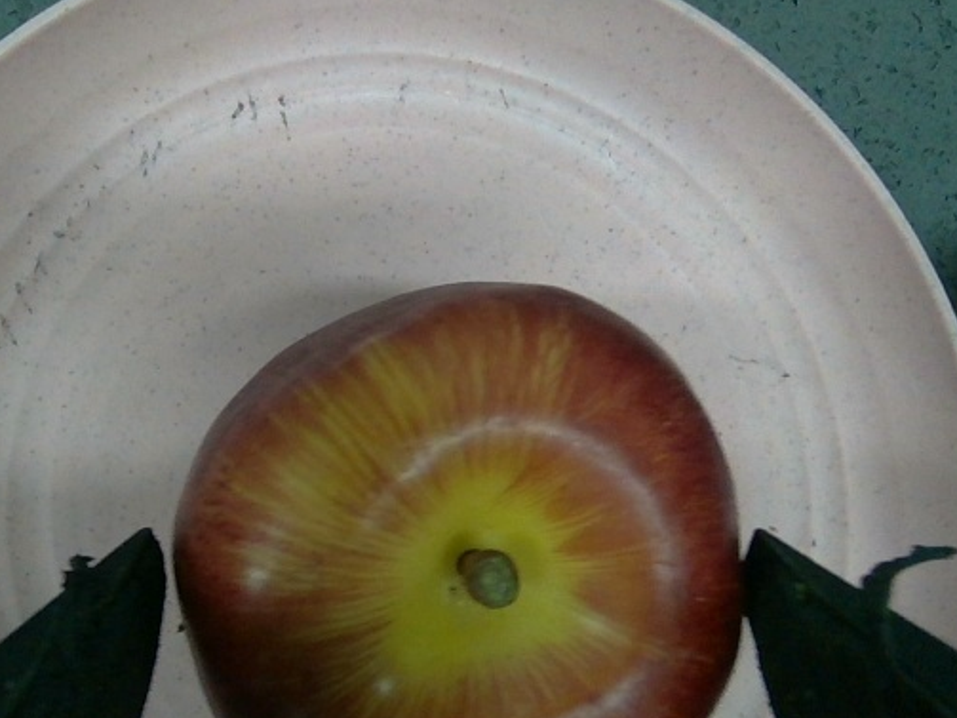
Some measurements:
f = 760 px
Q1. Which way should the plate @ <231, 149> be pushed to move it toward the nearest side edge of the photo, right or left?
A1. left

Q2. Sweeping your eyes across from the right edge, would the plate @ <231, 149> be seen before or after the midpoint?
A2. after

